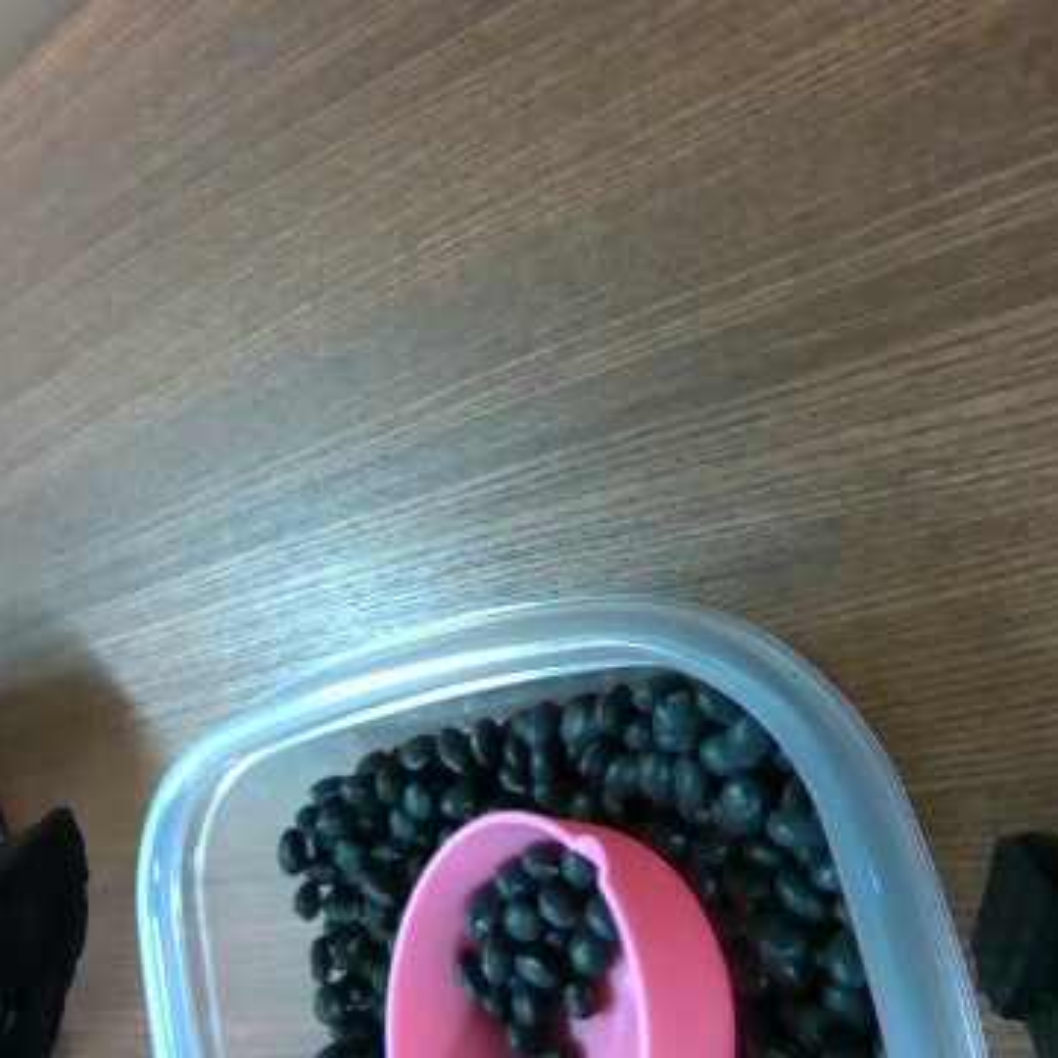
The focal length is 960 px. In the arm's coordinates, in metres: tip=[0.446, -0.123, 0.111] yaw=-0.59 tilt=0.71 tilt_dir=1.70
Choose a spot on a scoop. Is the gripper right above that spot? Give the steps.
Scoop: pixel (665, 1012)
Spot straight below the gripper: (773, 767)
Gap right in the image ≈ -0.015 m
Gap up in the image ≈ -0.040 m
Image right, in the arm's axes = (cos(yaw), sin(yaw)) = (cos(-0.59), sin(-0.59)) = (0.831, -0.556)
Image up, in the arm's axes = (-sin(yaw), cos(yaw)) = (0.556, 0.831)
Move = gap right × image right + gap up × image up = -0.015 × (0.831, -0.556) + (-0.040) × (0.556, 0.831) = (-0.035, -0.025) m
Target = tip + move = (0.446, -0.123) + (-0.035, -0.025) = (0.411, -0.148) m
Distance to move = √((-0.035)² + (-0.025)²) = 0.043 m
Lined up (within 0.02 m)? 0.043 ≥ 0.02, so no
